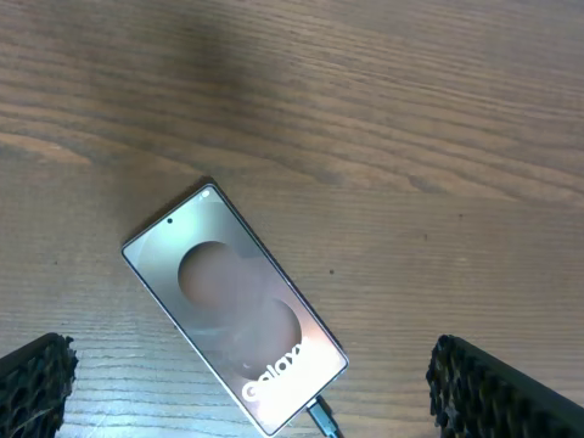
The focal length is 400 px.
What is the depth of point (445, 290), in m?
0.32
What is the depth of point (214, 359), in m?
0.27
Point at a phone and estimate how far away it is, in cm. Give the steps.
Pixel: (201, 262)
Edges: (165, 214), (309, 401)
Size in the image = √((309 - 165)² + (401 - 214)²) = 236 px
Physical size ≈ 16.4 cm
Depth = focal length · physical size / size in the image = 400 · 16.4 / 236 = 27.8 cm
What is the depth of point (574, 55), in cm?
37.8
